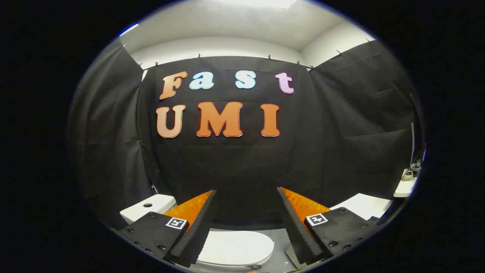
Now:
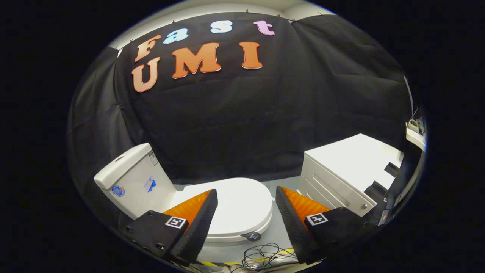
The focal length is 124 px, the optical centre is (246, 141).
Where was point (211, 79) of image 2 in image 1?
[232, 144]
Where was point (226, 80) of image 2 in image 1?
[245, 146]
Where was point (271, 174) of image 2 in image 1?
[275, 224]
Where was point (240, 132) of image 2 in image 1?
[251, 194]
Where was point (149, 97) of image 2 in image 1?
[171, 146]
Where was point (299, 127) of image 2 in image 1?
[306, 190]
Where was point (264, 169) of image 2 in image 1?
[269, 221]
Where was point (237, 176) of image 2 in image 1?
[243, 229]
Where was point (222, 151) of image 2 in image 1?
[232, 207]
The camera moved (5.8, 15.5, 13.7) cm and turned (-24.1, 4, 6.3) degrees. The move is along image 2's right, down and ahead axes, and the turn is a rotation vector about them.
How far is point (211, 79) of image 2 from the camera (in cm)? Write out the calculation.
Same point in image 1: (232, 144)
Lens distortion: too large to triangulate
Depth by eye ≈ 79.2 cm
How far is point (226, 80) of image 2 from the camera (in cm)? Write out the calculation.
Same point in image 1: (245, 146)
Lens distortion: too large to triangulate
Depth by eye ≈ 81.8 cm
